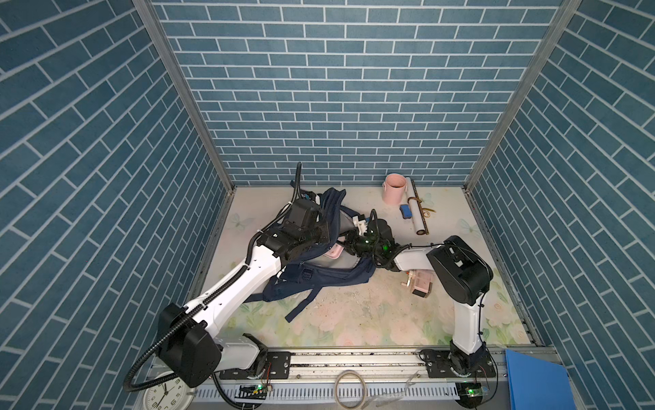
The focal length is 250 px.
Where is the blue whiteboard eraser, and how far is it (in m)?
(407, 213), 1.122 m
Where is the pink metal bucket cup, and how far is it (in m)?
(394, 187), 1.084 m
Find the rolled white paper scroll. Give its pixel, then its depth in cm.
(419, 219), 107.8 cm
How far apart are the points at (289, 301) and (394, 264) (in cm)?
39.6
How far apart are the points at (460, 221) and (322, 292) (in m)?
0.676
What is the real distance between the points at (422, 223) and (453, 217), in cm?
16.6
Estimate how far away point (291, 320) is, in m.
0.840
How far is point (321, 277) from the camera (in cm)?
88.6
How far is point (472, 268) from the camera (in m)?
0.545
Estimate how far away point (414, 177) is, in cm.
123.5
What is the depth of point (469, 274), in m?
0.535
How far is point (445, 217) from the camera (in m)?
1.124
